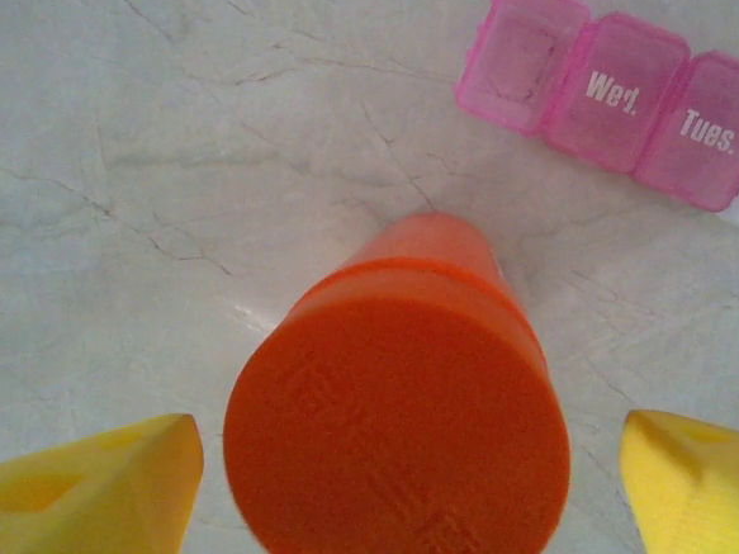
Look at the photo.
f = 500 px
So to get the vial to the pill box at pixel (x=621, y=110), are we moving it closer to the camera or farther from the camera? farther
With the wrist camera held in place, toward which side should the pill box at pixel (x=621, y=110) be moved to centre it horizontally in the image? left
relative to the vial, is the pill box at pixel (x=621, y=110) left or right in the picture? right
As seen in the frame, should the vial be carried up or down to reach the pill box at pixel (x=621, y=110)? up
